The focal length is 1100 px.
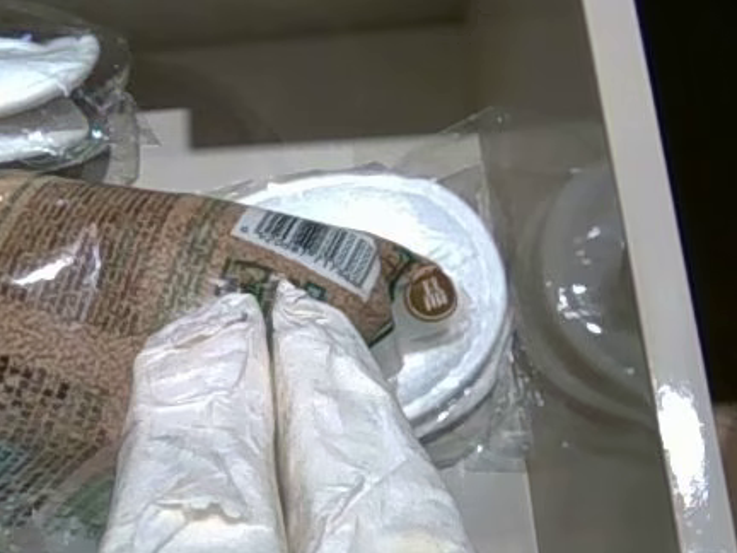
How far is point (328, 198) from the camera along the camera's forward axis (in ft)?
1.427

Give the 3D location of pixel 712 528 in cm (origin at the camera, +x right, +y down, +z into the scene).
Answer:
(9.0, 6.8, 30.7)

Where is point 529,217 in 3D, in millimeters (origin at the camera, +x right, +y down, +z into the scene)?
(57, -20, 428)

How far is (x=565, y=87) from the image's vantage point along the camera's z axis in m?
0.370

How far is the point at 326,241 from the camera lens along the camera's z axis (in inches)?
14.91

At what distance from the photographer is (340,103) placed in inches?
20.03

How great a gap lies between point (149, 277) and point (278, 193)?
0.092m

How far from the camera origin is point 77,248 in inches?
14.41

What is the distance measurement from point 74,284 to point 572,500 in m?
0.187

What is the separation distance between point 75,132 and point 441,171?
0.161 m

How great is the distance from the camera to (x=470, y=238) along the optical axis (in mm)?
437

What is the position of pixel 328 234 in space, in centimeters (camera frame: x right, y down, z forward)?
(-1.5, -1.3, 38.0)

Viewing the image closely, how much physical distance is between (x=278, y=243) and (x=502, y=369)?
118 millimetres

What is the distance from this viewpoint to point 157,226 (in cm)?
36.9

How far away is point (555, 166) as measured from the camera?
0.389 meters

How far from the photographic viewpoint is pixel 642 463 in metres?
0.326
